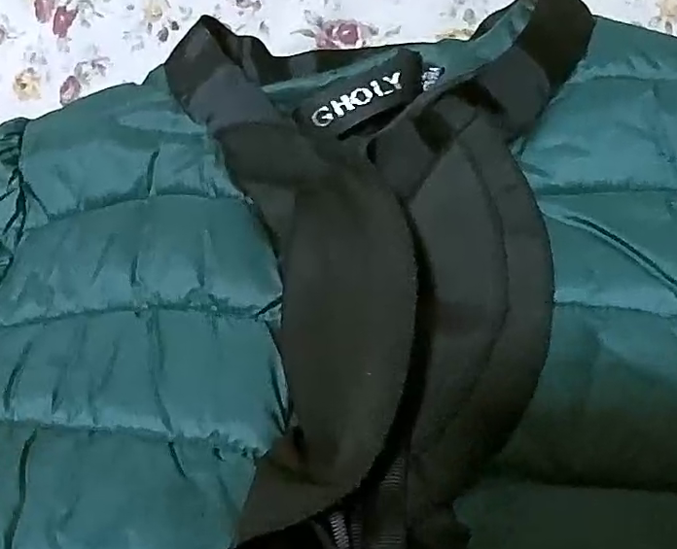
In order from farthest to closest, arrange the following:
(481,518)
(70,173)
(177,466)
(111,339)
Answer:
(70,173) → (111,339) → (177,466) → (481,518)

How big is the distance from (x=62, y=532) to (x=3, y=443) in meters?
0.05

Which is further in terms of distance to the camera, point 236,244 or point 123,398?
point 236,244

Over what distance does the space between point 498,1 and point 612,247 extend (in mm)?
145

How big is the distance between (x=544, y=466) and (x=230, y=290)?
115 millimetres

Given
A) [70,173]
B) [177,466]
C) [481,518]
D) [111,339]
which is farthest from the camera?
[70,173]

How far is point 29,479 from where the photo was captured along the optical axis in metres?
0.16

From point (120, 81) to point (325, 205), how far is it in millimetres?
186

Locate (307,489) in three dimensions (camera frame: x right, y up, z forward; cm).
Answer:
(-0.8, -5.0, 13.4)

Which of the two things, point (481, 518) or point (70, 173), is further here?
point (70, 173)

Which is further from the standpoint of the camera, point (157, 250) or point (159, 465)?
point (157, 250)

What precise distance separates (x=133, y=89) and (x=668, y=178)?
221 mm

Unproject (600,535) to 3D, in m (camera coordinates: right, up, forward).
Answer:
(0.061, -0.059, 0.120)

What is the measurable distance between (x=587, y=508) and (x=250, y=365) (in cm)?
10.4

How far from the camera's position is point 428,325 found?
163 millimetres

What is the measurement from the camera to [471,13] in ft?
0.84

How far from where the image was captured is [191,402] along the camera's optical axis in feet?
0.57

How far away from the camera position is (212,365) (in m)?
0.18

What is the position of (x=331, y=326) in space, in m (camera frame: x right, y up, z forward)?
(-0.002, -0.015, 0.166)

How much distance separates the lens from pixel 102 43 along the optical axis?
1.016 feet

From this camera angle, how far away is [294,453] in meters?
0.15

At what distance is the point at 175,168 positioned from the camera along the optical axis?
0.23 m

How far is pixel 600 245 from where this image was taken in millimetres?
173
